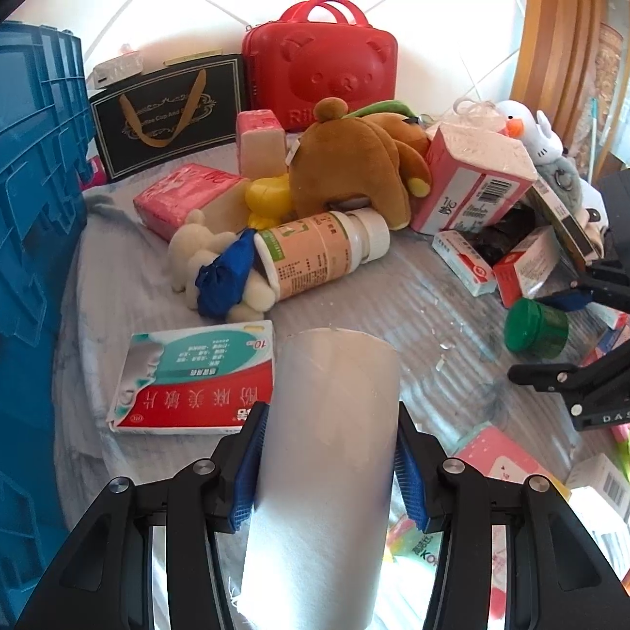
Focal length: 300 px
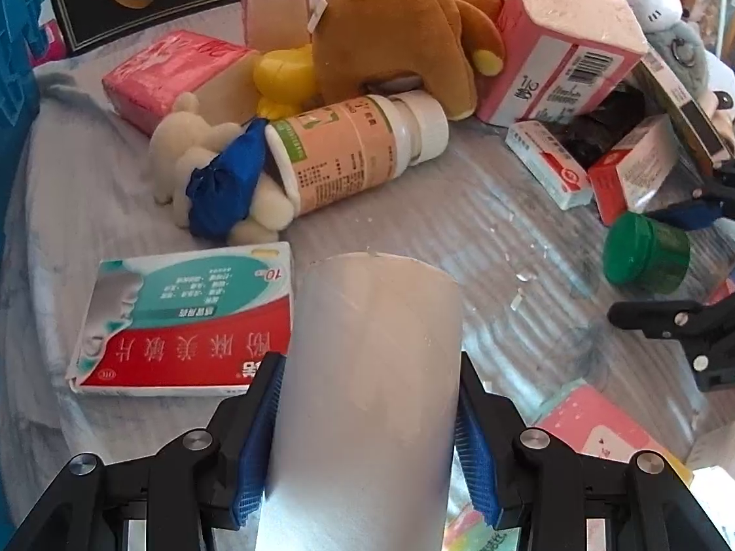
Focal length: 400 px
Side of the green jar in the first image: right.
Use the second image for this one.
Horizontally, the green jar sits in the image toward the right.
